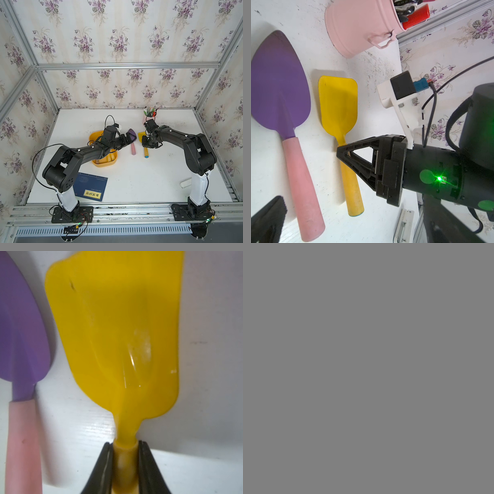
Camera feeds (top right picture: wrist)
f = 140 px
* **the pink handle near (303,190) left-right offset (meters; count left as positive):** +0.060
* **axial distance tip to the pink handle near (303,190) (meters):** 0.045
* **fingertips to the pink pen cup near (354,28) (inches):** 9.3
